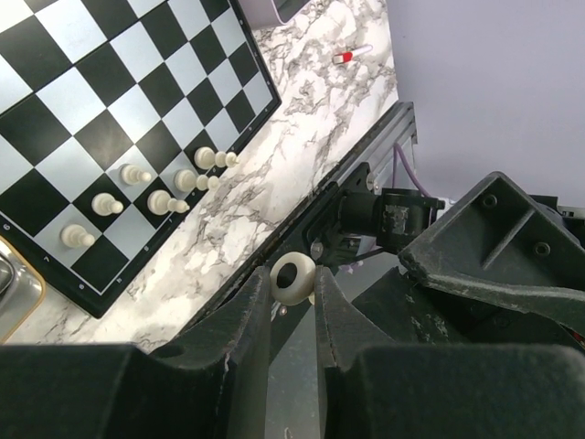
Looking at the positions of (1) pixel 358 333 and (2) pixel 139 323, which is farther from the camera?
(2) pixel 139 323

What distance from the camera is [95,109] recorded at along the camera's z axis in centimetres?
27.7

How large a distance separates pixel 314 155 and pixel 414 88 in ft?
1.087

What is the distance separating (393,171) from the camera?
73.9 cm

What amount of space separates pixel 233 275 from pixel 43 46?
265 mm

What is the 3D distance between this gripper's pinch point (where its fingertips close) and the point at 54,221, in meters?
0.194

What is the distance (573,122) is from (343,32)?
1.363 ft

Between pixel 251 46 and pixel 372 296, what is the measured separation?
303mm

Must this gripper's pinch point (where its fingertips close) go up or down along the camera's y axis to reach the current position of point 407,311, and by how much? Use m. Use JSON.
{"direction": "down", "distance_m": 0.023}

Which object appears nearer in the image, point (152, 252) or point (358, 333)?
point (358, 333)

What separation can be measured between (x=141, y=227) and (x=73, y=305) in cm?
7.4

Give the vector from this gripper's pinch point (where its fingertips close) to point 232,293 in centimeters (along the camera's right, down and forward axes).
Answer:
(-6.6, 6.0, 28.9)

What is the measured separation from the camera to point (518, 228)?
160 millimetres

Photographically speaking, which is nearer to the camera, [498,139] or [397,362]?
[397,362]

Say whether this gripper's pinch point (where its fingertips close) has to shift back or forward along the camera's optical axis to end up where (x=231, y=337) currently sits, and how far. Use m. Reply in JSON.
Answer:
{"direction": "back", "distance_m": 0.068}

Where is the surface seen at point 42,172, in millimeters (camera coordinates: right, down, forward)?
(-157, -30, 256)

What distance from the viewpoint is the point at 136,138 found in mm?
303

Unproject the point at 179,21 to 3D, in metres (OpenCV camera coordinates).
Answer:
(-0.090, -0.158, 0.321)

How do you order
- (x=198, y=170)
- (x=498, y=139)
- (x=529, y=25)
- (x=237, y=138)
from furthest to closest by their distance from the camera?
(x=498, y=139), (x=529, y=25), (x=237, y=138), (x=198, y=170)

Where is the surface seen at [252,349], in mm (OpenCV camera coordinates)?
(-8, 27, 81)

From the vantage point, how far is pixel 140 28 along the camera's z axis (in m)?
0.295

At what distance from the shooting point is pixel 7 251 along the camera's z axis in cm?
24.0

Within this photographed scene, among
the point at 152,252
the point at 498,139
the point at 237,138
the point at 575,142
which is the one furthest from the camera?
the point at 498,139

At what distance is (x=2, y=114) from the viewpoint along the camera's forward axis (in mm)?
235

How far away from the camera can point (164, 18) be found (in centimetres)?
30.9

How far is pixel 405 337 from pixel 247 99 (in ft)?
0.966

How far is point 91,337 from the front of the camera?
312 millimetres
